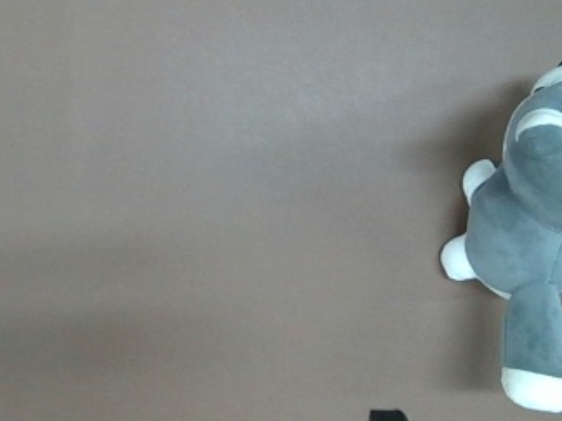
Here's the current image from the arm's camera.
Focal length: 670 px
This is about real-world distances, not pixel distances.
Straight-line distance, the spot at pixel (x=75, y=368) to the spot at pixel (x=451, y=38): 46.0 centimetres.
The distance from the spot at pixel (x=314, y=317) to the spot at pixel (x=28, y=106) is 32.6 centimetres.
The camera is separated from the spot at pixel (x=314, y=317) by 63.4 centimetres.
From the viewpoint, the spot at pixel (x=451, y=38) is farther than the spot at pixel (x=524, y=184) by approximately 9.7 centimetres.
